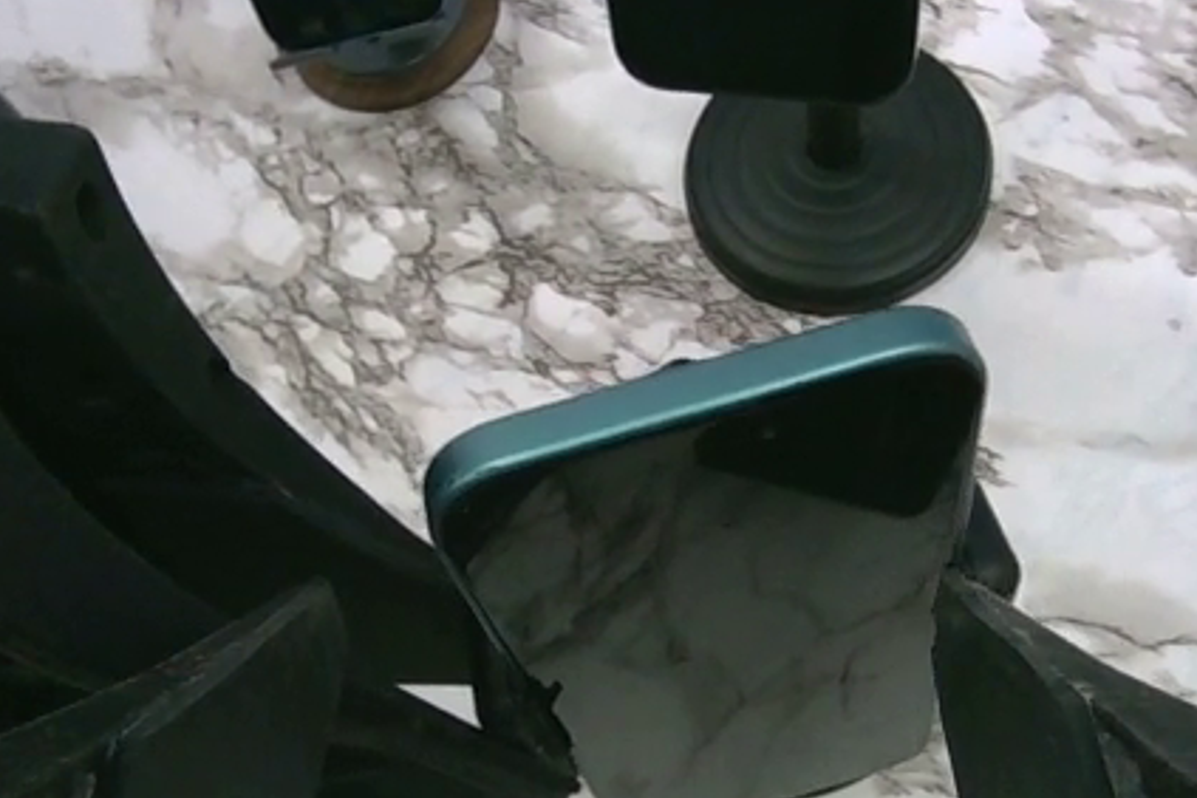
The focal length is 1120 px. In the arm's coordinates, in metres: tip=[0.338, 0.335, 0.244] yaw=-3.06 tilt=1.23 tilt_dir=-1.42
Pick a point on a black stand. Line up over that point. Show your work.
Black stand: at (830, 207)
Going straight down, the gripper lands at: (655, 636)
Error right in the picture: about 0.028 m
Error up in the picture: about 0.189 m
Picture right, in the arm's axes = (cos(yaw), sin(yaw)) = (cos(-3.06), sin(-3.06)) = (-0.997, -0.082)
Picture up, in the arm's axes = (-sin(yaw), cos(yaw)) = (0.082, -0.997)
Move = error right * picture right + error up * picture up = 0.028 * (-0.997, -0.082) + 0.189 * (0.082, -0.997) = (-0.012, -0.191) m
Goal = tip + move = (0.338, 0.335) + (-0.012, -0.191) = (0.326, 0.144) m
Length of the move = sqrt((-0.012)^2 + (-0.191)^2) = 0.191 m
Lined up before moving (within 0.02 m)? 0.191 >= 0.02, so no
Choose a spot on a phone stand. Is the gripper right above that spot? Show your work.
Phone stand: at (377, 1)
Going straight down, the gripper lands at: (655, 636)
Error right in the picture: about -0.132 m
Error up in the picture: about 0.270 m
Picture right, in the arm's axes = (cos(yaw), sin(yaw)) = (cos(-3.06), sin(-3.06)) = (-0.997, -0.082)
Picture up, in the arm's axes = (-sin(yaw), cos(yaw)) = (0.082, -0.997)
Move = error right * picture right + error up * picture up = -0.132 * (-0.997, -0.082) + 0.270 * (0.082, -0.997) = (0.154, -0.258) m
Goal = tip + move = (0.338, 0.335) + (0.154, -0.258) = (0.492, 0.077) m
Length of the move = sqrt(0.154^2 + (-0.258)^2) = 0.300 m
Lined up (within 0.02 m)? 0.300 >= 0.02, so no
